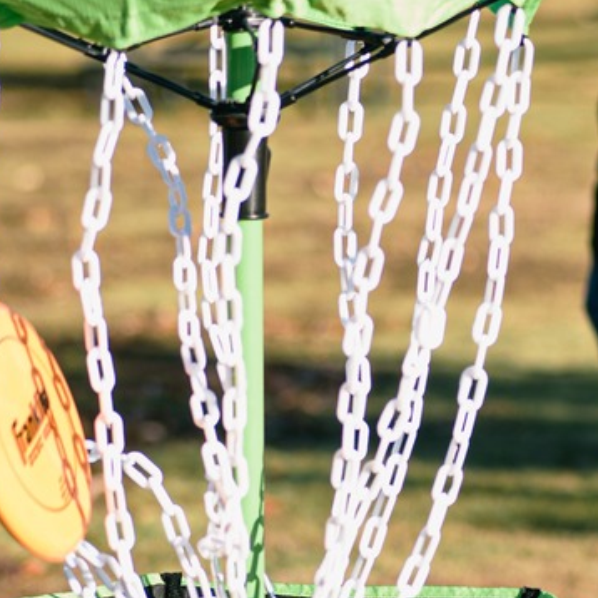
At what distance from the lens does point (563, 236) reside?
26.2 metres

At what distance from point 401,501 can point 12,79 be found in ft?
91.6

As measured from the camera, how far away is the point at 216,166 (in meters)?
4.96

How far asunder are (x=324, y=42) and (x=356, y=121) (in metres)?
30.2

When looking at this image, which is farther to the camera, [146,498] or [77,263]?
[146,498]

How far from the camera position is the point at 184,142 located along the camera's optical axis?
33514mm

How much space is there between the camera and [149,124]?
485 centimetres

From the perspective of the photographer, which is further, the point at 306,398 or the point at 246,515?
the point at 306,398

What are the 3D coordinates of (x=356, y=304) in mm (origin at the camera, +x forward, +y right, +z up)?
(4789, 73, -7)

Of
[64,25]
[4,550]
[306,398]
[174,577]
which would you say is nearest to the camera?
[64,25]

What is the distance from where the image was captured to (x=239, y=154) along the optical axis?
4.71 m

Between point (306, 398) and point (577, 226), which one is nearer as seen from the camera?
point (306, 398)

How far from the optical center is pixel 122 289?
22184 mm

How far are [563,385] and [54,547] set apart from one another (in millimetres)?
13647

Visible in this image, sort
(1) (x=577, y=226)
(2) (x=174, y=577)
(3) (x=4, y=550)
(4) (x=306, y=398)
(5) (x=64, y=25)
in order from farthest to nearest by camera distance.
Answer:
1. (1) (x=577, y=226)
2. (4) (x=306, y=398)
3. (3) (x=4, y=550)
4. (2) (x=174, y=577)
5. (5) (x=64, y=25)

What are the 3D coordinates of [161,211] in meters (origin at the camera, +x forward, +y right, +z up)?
(27.46, -1.00, 0.63)

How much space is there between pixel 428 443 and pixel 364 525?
423 inches

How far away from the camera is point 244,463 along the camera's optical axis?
15.4 ft

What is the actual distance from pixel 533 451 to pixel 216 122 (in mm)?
10722

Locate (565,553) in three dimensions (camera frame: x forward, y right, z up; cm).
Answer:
(1245, 88, -84)

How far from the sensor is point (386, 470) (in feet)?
15.8

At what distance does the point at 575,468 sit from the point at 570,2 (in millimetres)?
36617

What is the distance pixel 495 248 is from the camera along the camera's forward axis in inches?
193
